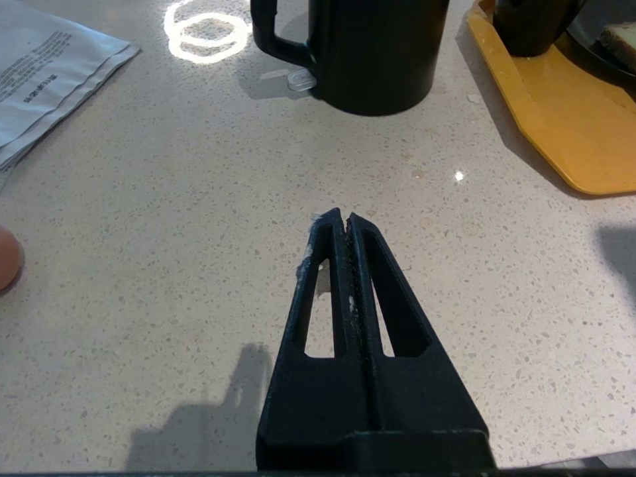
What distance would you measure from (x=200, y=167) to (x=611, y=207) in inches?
15.03

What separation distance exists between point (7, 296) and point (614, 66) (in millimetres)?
632

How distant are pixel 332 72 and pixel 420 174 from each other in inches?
5.13

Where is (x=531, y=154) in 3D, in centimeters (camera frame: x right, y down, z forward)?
(20.8, -8.2, 42.0)

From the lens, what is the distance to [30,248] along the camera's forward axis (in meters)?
0.365

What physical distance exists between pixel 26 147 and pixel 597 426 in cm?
54.8

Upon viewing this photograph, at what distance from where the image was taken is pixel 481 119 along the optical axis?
17.44 inches

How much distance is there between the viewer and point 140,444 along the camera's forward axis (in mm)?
287

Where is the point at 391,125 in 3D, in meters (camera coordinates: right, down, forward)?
(0.075, -0.116, 0.437)

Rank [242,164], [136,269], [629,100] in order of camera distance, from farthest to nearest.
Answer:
1. [629,100]
2. [242,164]
3. [136,269]

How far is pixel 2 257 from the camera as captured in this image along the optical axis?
33.2 centimetres

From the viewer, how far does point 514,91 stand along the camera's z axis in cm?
42.9

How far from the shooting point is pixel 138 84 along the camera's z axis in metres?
0.469

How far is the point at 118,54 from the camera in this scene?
19.39 inches

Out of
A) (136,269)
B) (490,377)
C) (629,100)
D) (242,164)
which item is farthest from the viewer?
(629,100)

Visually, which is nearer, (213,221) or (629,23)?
(213,221)

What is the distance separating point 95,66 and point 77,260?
25.3 centimetres

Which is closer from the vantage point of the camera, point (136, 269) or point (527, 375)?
point (527, 375)

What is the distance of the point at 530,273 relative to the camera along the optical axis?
0.355m

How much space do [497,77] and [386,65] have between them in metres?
0.130

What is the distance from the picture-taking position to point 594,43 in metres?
0.486

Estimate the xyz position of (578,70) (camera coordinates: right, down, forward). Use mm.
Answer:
(293, -190, 486)

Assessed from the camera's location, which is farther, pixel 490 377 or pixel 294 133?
pixel 294 133
